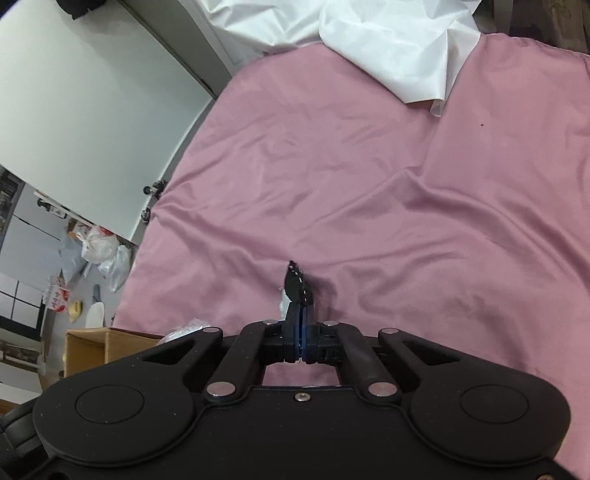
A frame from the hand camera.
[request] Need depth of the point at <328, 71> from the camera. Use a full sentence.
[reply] Seen from the camera, the point at <328, 71> lies at a depth of 30.6 centimeters.
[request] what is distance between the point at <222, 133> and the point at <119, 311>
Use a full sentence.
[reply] Taking depth into account, the point at <222, 133> and the point at <119, 311> are 30.2 centimeters apart.
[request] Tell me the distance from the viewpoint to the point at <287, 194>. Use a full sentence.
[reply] The depth of the point at <287, 194> is 26.0 centimeters.
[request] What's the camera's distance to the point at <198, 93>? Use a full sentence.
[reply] From the lens, the point at <198, 93> is about 127.6 centimeters away.
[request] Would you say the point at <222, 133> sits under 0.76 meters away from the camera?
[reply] yep
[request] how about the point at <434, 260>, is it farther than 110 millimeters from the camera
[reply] yep
